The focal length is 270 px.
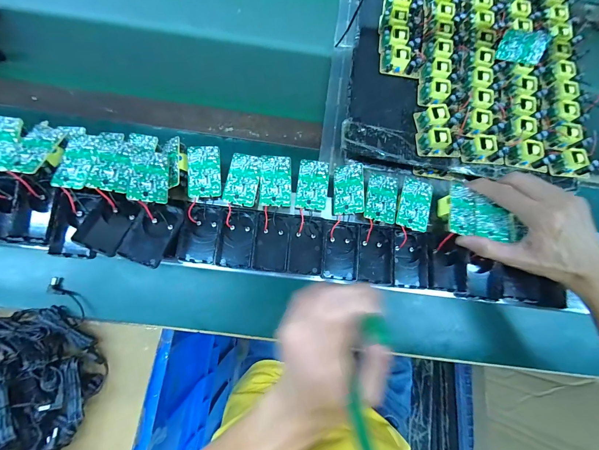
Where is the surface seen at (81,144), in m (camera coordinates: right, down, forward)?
(-0.241, -0.089, 0.295)

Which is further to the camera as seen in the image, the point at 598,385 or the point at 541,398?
the point at 541,398

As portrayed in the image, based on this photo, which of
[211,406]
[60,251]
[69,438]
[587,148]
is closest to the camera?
[60,251]

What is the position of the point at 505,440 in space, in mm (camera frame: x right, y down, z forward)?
(394, 412, 506)

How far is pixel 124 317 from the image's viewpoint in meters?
0.369

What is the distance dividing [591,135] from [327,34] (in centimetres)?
44.4

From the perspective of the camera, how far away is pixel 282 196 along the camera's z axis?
1.046 feet

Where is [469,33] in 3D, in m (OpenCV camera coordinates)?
(0.274, -0.308, 0.427)

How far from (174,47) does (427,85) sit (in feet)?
1.478

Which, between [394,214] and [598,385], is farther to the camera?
[598,385]

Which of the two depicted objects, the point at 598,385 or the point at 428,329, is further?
the point at 598,385

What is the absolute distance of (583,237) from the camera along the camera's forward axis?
0.911ft

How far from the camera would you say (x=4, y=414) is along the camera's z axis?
0.301 meters

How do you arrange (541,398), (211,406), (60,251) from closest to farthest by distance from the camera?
(60,251), (541,398), (211,406)

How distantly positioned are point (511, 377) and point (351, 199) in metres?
0.553

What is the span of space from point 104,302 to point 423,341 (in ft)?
1.491

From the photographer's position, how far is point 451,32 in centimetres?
41.9

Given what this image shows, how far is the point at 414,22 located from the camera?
42.0 cm

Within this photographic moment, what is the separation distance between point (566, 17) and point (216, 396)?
1.059 meters

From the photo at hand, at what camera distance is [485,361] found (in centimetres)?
39.0

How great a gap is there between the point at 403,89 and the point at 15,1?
668 mm

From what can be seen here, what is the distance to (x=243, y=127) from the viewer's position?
43.0 centimetres

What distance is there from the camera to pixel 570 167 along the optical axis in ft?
1.249
